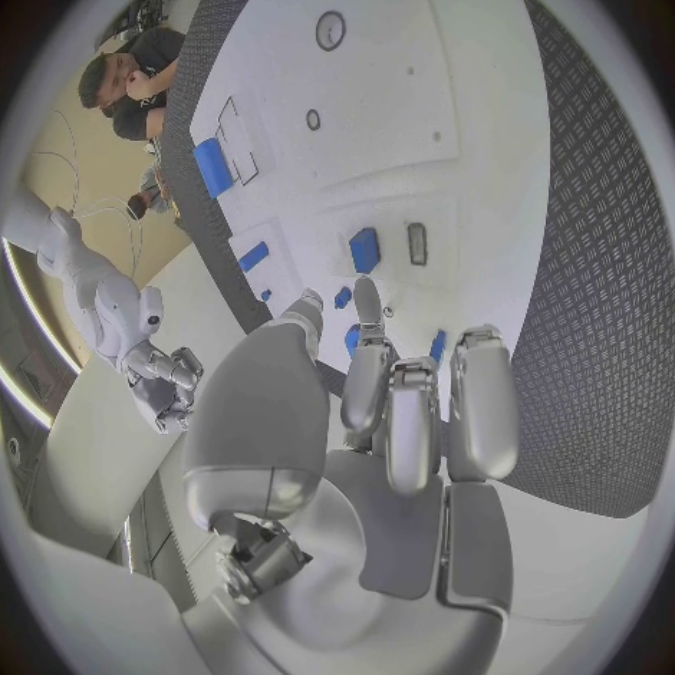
Quick one: depth of the block seen at (366, 252)? 12.7 centimetres
Quick one: depth of the point at (410, 253)? 12.2 centimetres
Quick one: depth of the point at (315, 177)? 13.1 centimetres
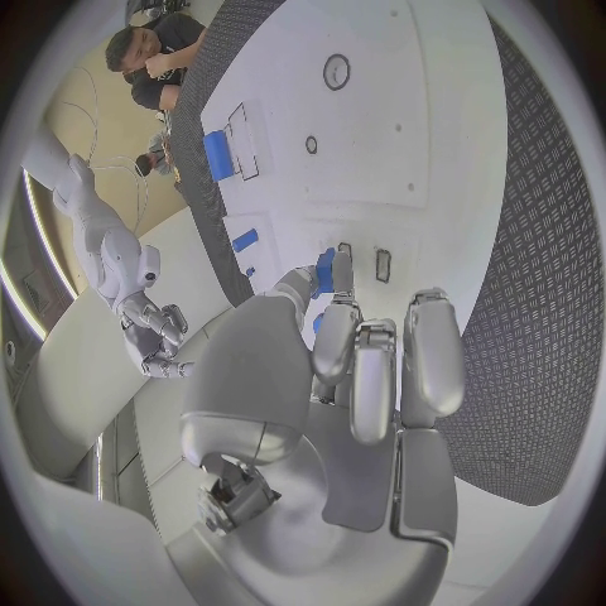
Quick one: depth of the point at (412, 229)? 10.1 centimetres
Quick one: depth of the point at (208, 219)? 39.6 centimetres
Quick one: depth of the point at (352, 184)? 11.3 centimetres
